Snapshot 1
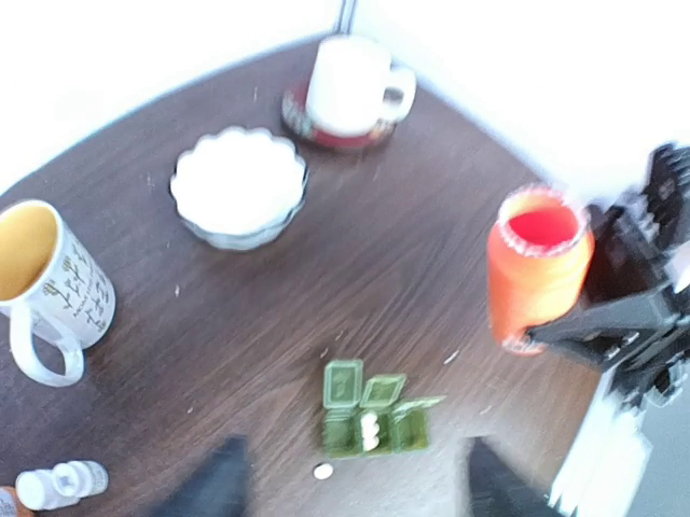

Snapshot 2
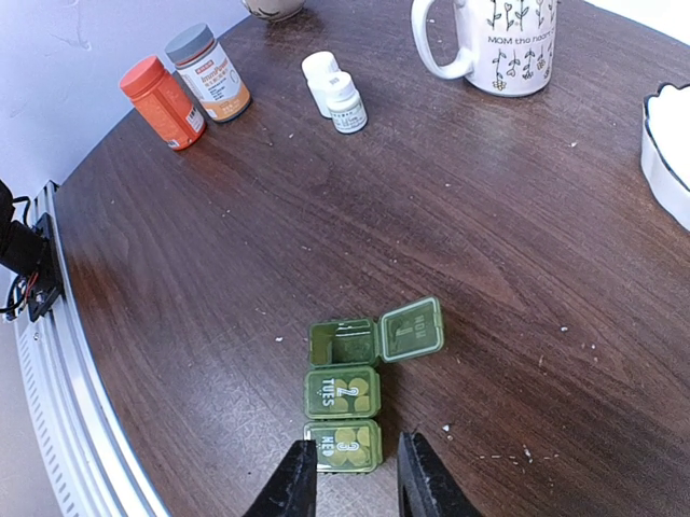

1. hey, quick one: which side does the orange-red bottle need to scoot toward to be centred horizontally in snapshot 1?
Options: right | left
left
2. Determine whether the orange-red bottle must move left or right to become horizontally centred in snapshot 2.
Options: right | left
right
